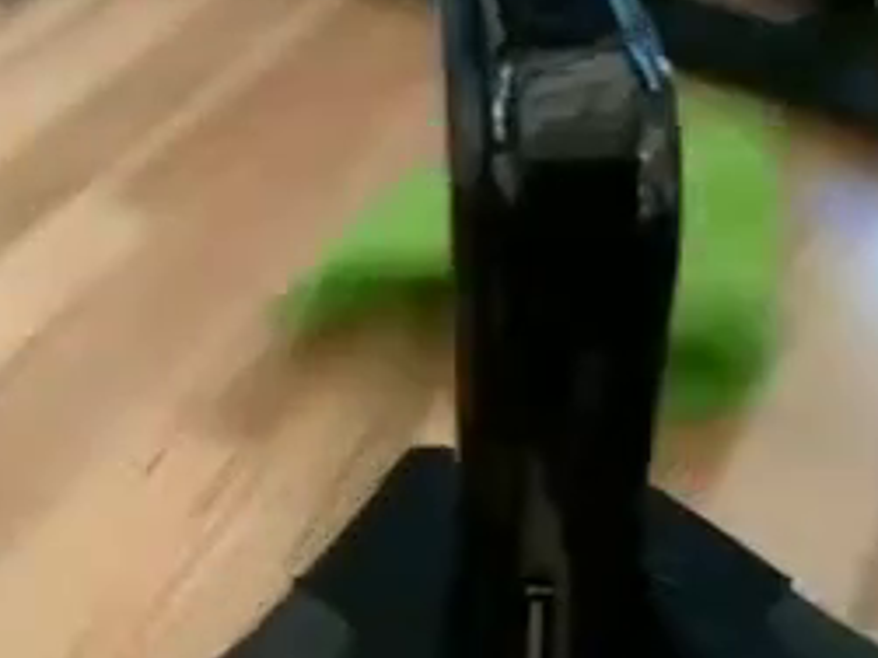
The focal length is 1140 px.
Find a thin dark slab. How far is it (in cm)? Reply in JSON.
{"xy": [543, 204], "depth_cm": 6.4}
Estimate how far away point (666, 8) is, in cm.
58.0
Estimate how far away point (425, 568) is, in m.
0.080
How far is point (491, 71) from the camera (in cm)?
6.6
